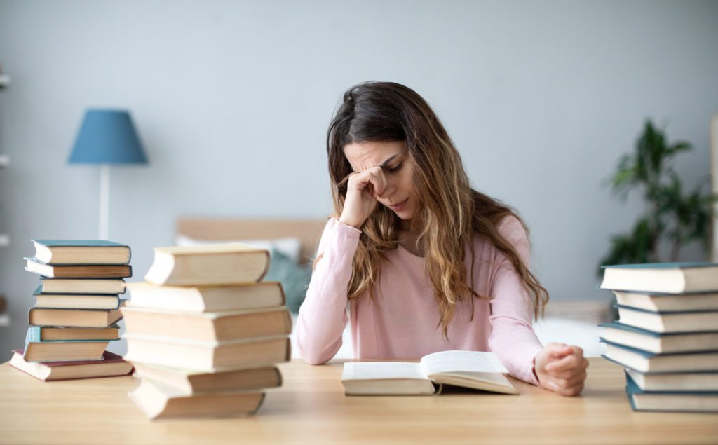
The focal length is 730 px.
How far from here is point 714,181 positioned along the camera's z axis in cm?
369

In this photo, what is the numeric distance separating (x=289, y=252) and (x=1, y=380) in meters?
2.52

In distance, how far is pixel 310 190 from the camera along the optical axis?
12.8 feet

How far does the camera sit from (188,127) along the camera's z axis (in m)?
3.88

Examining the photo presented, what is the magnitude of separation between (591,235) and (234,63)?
214 cm

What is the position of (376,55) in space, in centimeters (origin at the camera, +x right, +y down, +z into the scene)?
(10, -89, 389)

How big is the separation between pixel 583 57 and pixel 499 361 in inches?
122

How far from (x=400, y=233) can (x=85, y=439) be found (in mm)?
1023

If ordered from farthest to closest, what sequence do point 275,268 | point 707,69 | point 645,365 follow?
1. point 707,69
2. point 275,268
3. point 645,365

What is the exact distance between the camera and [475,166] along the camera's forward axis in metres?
3.95

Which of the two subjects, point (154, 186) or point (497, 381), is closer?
point (497, 381)

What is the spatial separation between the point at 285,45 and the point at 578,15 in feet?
5.19

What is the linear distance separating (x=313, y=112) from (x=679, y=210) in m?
1.94

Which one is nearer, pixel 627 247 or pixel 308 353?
pixel 308 353

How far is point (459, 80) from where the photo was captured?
3.92 m

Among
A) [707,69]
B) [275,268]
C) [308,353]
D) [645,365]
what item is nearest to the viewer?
[645,365]

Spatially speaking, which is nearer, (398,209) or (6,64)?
(398,209)

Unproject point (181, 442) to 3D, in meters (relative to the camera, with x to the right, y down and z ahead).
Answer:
(-0.21, 0.26, 0.85)

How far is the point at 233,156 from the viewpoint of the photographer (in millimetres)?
3896

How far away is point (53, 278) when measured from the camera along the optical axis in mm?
1204

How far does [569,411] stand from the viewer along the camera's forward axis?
1.02 m

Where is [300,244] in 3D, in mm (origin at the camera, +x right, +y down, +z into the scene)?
(-309, 115, 3838)

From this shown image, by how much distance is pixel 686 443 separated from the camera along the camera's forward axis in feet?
2.82
